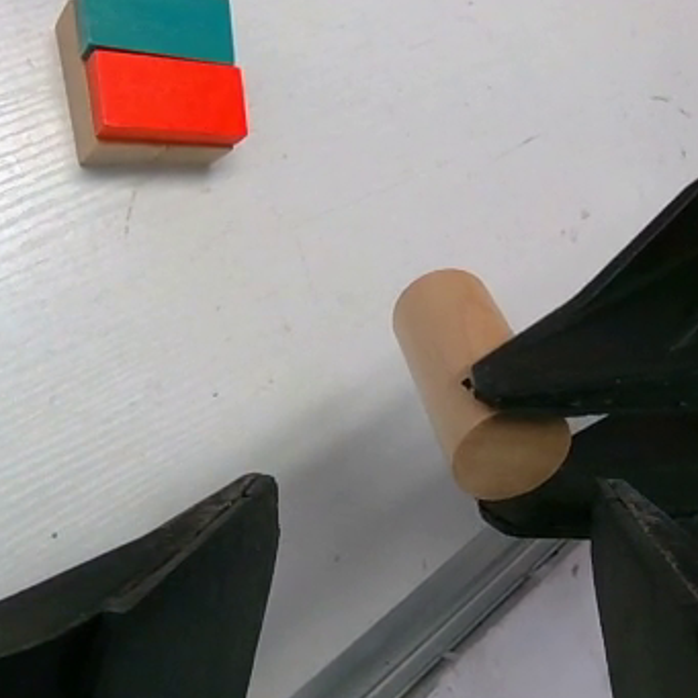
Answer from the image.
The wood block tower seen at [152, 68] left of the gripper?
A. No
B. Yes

B

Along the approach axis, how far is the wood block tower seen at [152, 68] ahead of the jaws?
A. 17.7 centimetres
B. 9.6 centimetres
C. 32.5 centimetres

A

